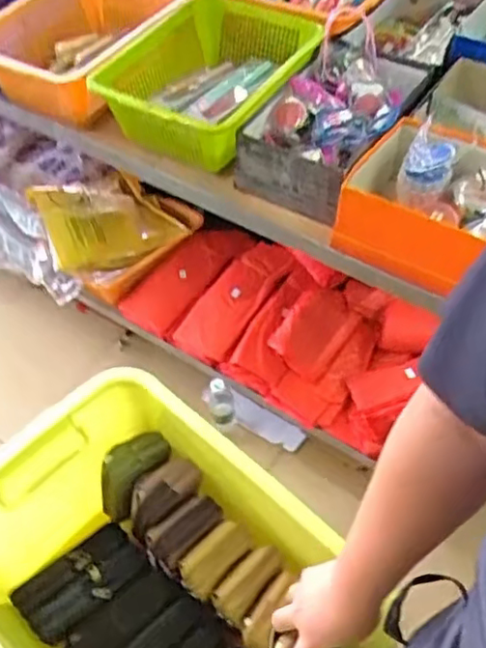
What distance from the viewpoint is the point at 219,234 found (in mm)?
1644

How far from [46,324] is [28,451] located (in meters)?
1.215

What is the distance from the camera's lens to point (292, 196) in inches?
41.28

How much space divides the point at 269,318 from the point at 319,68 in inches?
22.17

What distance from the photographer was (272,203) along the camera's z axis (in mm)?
1061

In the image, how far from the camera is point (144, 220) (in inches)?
65.22

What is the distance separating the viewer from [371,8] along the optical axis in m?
1.209

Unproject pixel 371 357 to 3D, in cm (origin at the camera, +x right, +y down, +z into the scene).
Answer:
(30.9, 8.7, 151.2)

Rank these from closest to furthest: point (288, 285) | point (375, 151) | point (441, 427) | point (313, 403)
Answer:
point (441, 427)
point (375, 151)
point (313, 403)
point (288, 285)

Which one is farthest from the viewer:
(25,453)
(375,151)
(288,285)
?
(288,285)

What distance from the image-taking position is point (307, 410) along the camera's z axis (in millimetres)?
1392

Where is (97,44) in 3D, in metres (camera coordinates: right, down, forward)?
(-0.301, -0.563, 1.316)

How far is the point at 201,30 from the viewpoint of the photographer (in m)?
1.310

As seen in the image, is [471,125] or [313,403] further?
[313,403]

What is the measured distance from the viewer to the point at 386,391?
139.5 centimetres

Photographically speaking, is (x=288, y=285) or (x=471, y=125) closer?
(x=471, y=125)

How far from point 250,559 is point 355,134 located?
2.166 ft

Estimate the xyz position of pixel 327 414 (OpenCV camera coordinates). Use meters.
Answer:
(0.187, 0.207, 1.378)

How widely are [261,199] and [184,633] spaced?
68.6 cm

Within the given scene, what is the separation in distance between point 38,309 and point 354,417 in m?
1.101

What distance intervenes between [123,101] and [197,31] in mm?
359

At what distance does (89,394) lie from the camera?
829 millimetres

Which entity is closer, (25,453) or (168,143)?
(25,453)
